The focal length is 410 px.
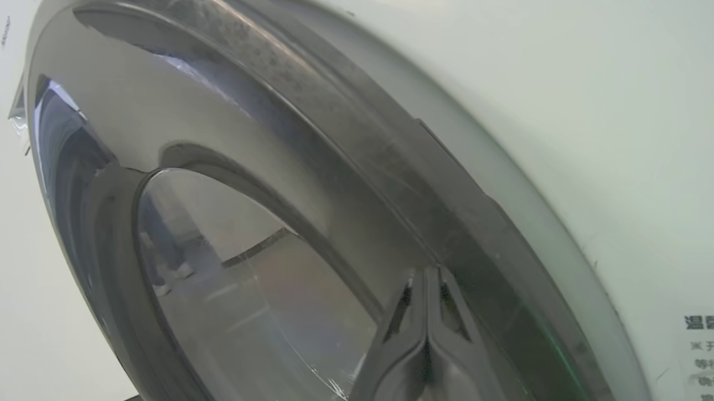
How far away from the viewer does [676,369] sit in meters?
0.092

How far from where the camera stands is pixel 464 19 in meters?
0.101

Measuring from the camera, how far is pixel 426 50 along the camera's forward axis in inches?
4.32

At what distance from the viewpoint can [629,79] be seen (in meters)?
0.081

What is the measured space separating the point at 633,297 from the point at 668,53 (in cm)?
5.9

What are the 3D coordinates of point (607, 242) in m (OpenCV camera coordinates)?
(0.063, 0.011, 0.095)

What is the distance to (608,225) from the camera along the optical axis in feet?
0.308

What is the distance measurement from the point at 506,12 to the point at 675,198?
5.8cm

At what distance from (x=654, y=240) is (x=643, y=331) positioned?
0.026 m

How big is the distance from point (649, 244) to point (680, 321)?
21 millimetres

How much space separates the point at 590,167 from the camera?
3.64 inches

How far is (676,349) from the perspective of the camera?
0.091m

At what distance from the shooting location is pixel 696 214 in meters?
0.080

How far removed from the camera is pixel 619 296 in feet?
0.318

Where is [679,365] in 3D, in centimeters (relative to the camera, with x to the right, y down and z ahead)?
(8.2, 4.2, 9.2)

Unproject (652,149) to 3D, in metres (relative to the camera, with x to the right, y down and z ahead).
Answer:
(0.066, -0.012, 0.083)

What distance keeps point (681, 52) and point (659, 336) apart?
2.71 inches
